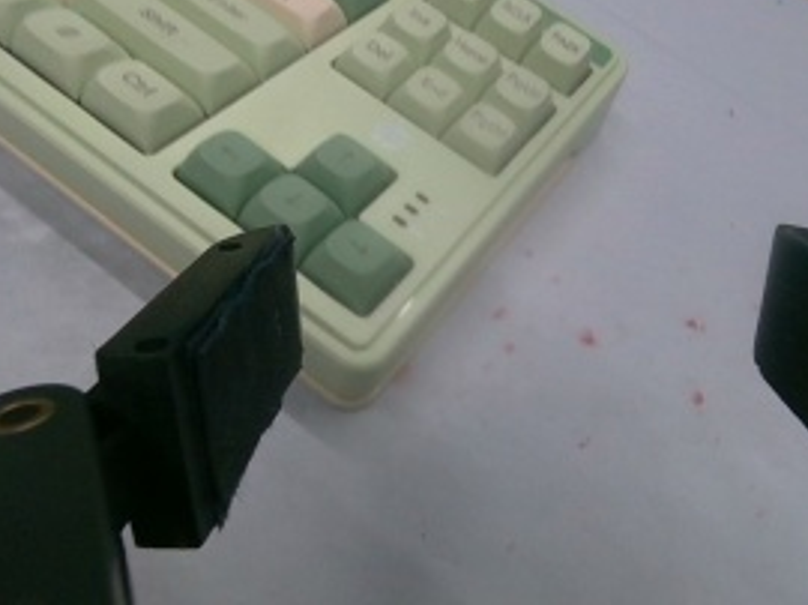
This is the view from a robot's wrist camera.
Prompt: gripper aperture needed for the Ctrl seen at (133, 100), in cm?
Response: Something like 2.2 cm.

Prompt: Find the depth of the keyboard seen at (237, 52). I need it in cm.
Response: Maybe 17.4 cm.

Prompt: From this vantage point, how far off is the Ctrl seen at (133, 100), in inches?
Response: I'd estimate 6.0 in.

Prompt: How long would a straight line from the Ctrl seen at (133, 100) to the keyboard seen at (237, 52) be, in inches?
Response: 1.3 in

